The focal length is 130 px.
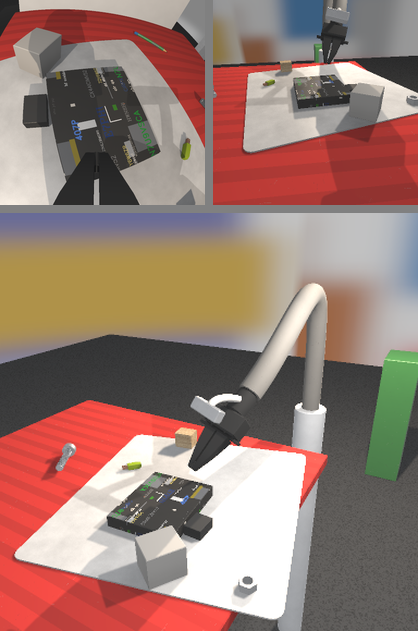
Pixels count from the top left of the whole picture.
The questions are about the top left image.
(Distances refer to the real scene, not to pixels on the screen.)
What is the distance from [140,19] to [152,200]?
722 millimetres

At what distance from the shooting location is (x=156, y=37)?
0.415 meters

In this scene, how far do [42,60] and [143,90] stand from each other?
0.635 ft

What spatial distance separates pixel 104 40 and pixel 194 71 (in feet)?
1.103

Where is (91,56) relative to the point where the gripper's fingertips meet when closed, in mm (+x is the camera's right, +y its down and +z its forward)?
(-17, -144, 160)

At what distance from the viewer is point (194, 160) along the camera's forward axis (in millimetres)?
204

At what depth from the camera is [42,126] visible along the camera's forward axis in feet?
0.552

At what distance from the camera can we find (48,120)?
0.179 metres

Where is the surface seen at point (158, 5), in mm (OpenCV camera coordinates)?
(284, -488, 493)

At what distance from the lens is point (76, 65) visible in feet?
0.799

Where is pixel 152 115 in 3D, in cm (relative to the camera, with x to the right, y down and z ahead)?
(9.3, 2.4, 23.0)

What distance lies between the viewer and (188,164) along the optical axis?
0.197 metres

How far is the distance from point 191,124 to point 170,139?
0.280 feet

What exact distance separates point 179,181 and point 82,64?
288mm

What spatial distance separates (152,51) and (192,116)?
0.213 m

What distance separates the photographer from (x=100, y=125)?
0.170 meters

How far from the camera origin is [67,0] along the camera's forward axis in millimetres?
411

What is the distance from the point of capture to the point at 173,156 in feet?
0.650

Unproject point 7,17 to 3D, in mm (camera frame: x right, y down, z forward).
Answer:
(-1034, -935, 959)
